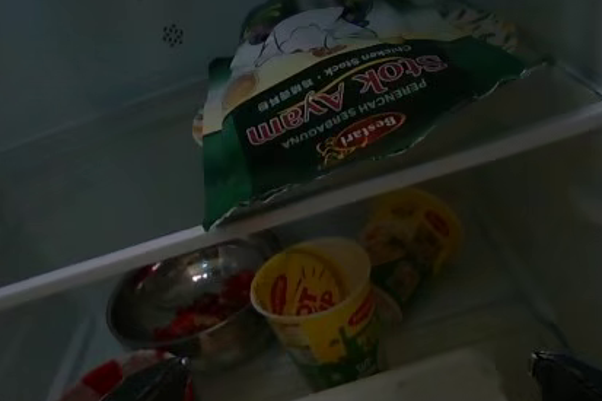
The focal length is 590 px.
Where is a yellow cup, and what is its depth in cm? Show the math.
Position in the image: (333, 341)
Edge pixels: (300, 244), (340, 384)
Span in pixels = sqrt((340 - 300)^2 + (384 - 244)^2) = 146 px
Actual span ≈ 10.7 cm
Depth = focal length * actual span / span in pixels = 590 * 10.7 / 146 = 43.2 cm
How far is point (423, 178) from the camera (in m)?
0.256
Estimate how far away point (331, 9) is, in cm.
33.0
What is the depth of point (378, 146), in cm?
25.0
